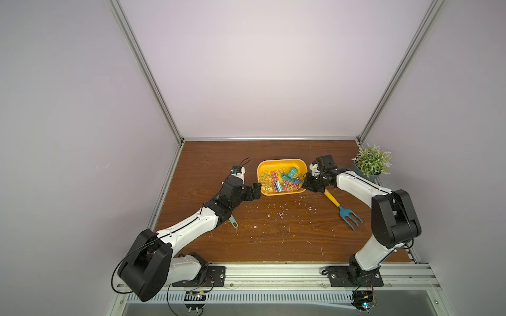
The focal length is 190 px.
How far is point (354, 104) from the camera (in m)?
1.066
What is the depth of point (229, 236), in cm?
85.3
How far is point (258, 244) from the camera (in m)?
0.828
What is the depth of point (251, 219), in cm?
89.7
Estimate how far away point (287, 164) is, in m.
0.980
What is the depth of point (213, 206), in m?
0.626
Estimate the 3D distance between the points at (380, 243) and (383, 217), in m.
0.085
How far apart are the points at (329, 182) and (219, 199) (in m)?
0.400
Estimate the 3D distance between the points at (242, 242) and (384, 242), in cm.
55.2
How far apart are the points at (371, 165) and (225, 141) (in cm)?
83.4
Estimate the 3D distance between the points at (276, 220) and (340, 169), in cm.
38.5
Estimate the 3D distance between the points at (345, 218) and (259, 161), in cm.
47.8
